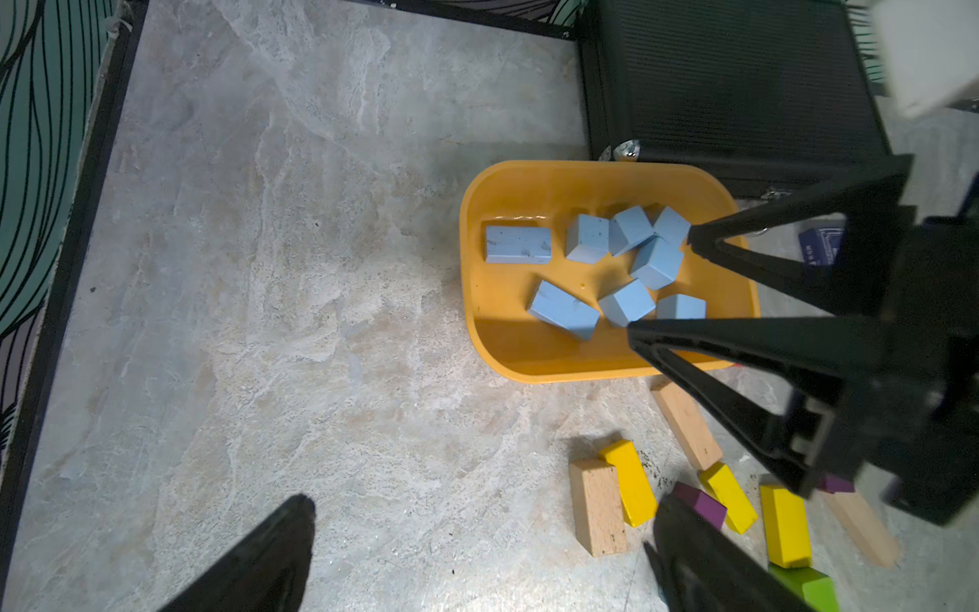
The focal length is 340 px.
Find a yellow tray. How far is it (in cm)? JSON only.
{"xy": [518, 192], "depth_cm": 30.4}
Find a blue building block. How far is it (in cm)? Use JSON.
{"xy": [514, 245], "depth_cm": 31.2}
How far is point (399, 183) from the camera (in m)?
0.325
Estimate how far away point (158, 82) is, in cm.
30.8
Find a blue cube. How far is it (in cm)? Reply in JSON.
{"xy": [586, 247], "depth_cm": 31.0}
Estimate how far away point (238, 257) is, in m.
0.290
